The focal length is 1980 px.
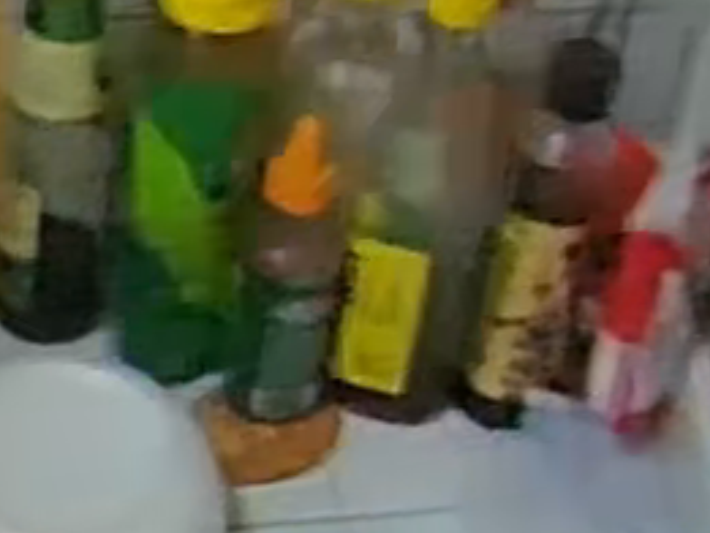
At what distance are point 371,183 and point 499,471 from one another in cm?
15.8

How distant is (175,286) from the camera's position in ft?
3.306

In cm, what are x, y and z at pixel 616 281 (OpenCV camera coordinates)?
(13.1, 0.7, 101.0)

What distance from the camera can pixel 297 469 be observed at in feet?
3.456

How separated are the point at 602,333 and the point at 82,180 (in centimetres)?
27.6

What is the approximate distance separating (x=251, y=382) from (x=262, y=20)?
19.9 cm

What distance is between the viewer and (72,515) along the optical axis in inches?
35.62

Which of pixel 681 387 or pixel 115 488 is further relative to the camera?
pixel 681 387

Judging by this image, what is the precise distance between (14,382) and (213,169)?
14.8 cm

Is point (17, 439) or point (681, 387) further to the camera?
point (681, 387)

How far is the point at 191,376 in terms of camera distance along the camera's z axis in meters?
1.033

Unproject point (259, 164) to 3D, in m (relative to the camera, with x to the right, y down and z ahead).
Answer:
(-0.046, -0.049, 0.958)

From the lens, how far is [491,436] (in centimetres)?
100.4

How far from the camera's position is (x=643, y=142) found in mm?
1087

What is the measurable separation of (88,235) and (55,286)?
0.036 m

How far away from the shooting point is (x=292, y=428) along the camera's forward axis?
104.3cm

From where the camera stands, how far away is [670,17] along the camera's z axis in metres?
1.042

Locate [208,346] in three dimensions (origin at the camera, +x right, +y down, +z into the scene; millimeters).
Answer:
(-76, 41, 1021)

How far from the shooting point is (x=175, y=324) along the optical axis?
1021 mm

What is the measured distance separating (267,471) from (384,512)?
0.214 feet
